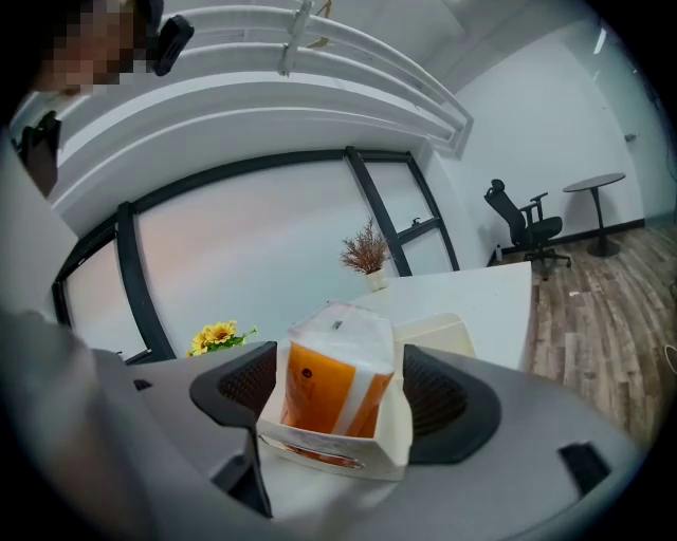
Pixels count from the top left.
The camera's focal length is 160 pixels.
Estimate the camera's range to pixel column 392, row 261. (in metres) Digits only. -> 1.240
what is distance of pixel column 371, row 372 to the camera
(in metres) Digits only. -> 0.092
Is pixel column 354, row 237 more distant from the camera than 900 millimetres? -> yes
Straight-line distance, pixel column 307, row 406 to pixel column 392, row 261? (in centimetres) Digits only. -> 124.6
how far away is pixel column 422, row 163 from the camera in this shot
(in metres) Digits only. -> 1.487
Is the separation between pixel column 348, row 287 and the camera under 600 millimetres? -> no
